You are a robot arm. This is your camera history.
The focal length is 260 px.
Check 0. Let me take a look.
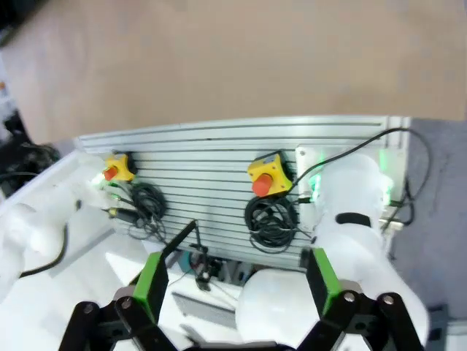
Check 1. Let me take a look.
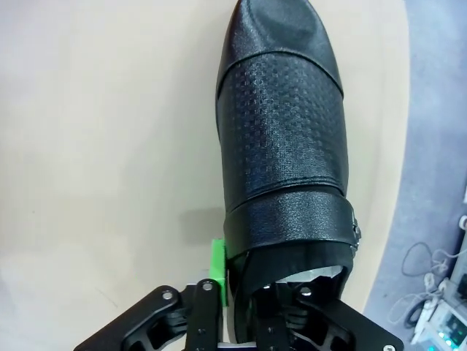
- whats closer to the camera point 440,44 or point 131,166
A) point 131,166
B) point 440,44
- A
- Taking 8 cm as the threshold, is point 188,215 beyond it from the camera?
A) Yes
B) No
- A
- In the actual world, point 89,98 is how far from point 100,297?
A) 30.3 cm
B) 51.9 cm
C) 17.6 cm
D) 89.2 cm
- C
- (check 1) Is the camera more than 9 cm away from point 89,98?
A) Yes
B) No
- A
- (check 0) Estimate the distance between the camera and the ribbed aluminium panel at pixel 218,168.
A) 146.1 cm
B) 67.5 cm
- B
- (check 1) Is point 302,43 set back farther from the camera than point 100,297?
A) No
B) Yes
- A
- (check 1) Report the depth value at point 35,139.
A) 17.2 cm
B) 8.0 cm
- A
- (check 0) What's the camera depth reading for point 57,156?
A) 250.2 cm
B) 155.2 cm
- A
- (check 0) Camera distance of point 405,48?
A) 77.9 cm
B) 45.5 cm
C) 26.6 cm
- C
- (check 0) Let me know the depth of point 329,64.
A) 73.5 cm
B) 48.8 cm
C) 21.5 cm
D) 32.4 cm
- D
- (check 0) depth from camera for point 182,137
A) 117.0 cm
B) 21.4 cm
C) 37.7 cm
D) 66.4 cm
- D
